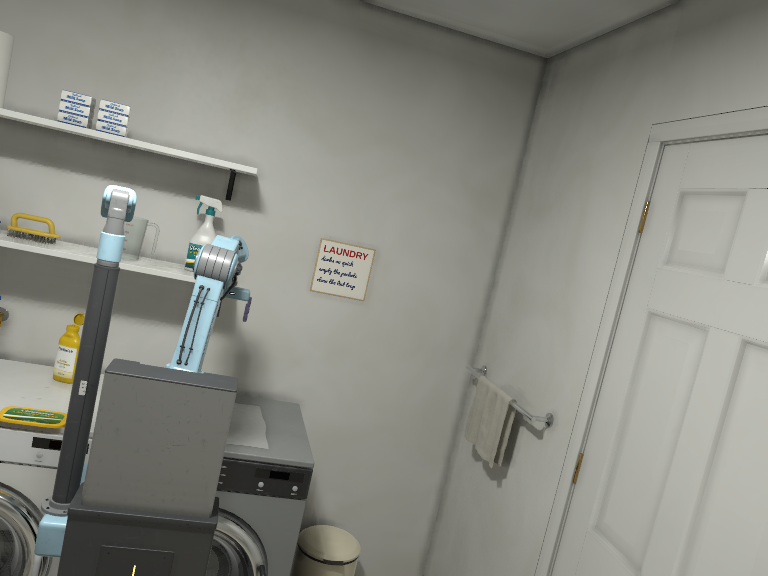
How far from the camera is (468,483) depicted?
252.1cm

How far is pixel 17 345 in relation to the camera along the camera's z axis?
2.313 m

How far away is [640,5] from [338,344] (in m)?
1.566

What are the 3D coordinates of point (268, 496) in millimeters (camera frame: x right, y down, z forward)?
(-355, 640, 1970)

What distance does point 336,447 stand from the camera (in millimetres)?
2627

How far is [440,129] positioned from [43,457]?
177.0cm

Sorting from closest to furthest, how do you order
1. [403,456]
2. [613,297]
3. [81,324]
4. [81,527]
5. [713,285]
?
[81,527] → [713,285] → [613,297] → [81,324] → [403,456]

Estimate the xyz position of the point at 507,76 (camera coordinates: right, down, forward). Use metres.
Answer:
(0.491, -0.841, 2.550)

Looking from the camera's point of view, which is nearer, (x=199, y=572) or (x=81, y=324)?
(x=199, y=572)

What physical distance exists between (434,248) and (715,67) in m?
1.235

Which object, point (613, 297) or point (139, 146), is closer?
point (613, 297)

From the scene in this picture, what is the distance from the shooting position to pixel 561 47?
2.407 metres

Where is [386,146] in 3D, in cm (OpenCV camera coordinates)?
(1.0, -54.9, 248.9)

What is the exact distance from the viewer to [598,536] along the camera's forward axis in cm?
171.7

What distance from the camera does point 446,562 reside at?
101.47 inches

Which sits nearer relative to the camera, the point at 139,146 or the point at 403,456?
the point at 139,146

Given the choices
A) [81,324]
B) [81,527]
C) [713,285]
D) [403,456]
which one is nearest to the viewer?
[81,527]

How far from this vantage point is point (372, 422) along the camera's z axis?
2.644 m

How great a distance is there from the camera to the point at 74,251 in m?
2.120

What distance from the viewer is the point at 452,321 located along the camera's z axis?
8.705 ft

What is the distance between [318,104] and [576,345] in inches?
50.55

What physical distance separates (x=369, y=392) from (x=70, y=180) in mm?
1371

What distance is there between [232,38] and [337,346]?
3.990ft
